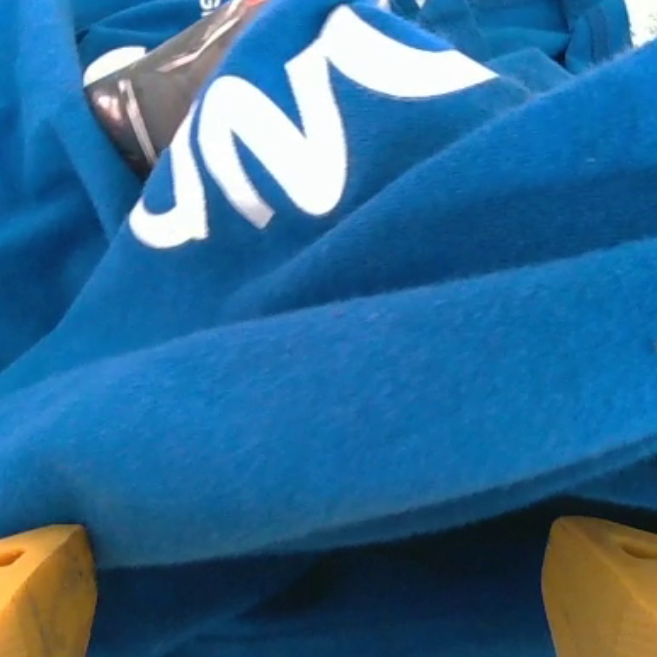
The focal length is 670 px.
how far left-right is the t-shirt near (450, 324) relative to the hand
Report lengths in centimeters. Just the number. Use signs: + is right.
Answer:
+1.3
